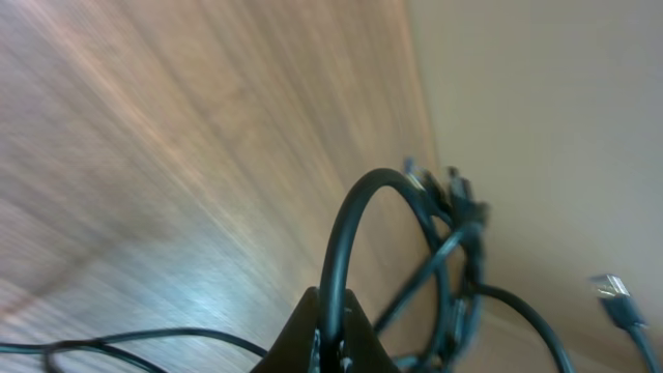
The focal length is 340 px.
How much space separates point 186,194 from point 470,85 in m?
0.424

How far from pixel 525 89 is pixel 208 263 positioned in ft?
1.496

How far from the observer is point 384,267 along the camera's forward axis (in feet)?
1.949

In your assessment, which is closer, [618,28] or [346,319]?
[346,319]

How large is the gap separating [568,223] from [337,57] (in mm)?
495

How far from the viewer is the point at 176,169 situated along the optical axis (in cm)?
28.1

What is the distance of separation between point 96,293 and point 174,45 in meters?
0.201

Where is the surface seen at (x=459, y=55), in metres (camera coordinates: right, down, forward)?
(0.182, -0.189, 0.476)

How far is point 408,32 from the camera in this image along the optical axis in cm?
49.1

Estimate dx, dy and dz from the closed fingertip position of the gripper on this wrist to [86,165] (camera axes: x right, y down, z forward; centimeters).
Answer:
(-17.1, -4.9, 13.8)

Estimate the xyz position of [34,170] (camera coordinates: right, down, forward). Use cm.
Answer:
(-19.1, -1.1, 21.3)

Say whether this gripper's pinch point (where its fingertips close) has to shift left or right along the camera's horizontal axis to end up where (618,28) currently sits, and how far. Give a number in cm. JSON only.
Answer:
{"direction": "right", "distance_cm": 30.3}

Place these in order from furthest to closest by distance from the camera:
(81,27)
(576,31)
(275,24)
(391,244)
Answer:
(391,244) → (576,31) → (275,24) → (81,27)

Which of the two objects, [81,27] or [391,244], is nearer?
[81,27]

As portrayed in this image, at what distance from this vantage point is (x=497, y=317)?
38.10 inches

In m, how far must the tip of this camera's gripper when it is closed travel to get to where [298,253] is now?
0.329

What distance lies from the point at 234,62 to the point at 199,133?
0.071 meters

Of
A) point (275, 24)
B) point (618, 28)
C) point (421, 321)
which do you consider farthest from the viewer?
point (421, 321)

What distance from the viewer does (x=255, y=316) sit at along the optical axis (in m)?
0.385

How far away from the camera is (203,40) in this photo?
0.902 feet

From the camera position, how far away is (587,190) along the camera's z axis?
51.1 cm

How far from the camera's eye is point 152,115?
258 millimetres

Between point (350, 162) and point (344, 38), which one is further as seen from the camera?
point (350, 162)

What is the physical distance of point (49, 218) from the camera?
0.223m

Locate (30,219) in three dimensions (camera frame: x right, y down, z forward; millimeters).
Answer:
(-196, 21, 216)

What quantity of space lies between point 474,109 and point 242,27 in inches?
14.99

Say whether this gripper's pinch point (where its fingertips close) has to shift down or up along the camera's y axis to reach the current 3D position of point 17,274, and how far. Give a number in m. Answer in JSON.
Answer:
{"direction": "down", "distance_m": 0.023}
